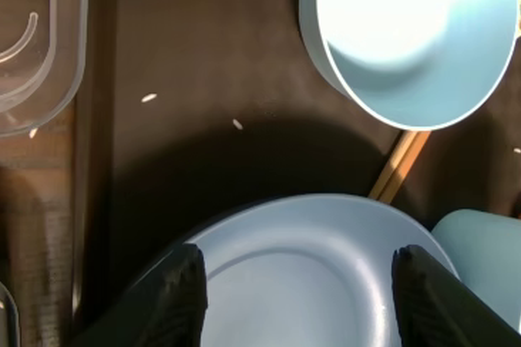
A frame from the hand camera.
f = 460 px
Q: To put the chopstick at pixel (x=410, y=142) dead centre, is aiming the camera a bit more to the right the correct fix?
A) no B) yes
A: B
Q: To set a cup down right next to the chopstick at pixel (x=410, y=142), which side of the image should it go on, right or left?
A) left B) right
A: B
